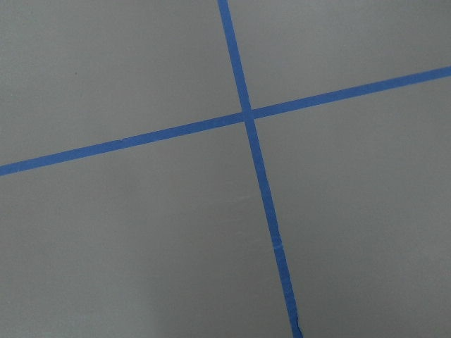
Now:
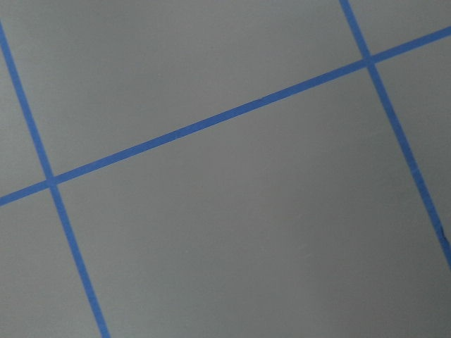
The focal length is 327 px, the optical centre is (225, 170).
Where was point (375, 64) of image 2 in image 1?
[255, 120]
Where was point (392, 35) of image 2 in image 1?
[278, 91]
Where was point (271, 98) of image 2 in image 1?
[133, 141]
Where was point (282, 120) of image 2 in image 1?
[141, 168]
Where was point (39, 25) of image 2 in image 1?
out of view
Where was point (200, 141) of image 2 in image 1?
[45, 178]
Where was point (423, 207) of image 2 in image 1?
[282, 289]
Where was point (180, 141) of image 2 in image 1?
[22, 174]
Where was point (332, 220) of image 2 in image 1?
[179, 288]
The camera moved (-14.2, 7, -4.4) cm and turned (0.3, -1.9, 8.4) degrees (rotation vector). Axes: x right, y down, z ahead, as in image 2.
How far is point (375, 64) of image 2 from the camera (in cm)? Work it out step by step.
Same point in image 1: (255, 120)
Lens distortion: small
With the camera's turn undone = (255, 120) rotated by (-0.3, 1.9, -8.4) degrees = (258, 117)
Disparity in x = 258 - 375 = -117 px
Pixels from centre = 258 - 225 = 33 px
Depth = (focal length * move right - pixels from centre * move ahead) / disparity = (327 * (-14.2) - 33 * (-4.4)) / (-117) = (-4643.4 - (-145.2)) / (-117) = -4498.2 / (-117) = 38.4 cm
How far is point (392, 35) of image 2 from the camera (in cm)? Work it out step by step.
Same point in image 1: (278, 91)
Lens distortion: small
With the camera's turn undone = (278, 91) rotated by (-0.3, 1.9, -8.4) degrees = (277, 85)
Disparity in x = 277 - 392 = -115 px
Pixels from centre = 277 - 225 = 52 px
Depth = (focal length * move right - pixels from centre * move ahead) / disparity = (327 * (-14.2) - 52 * (-4.4)) / (-115) = (-4643.4 - (-228.8)) / (-115) = -4414.6 / (-115) = 38.4 cm
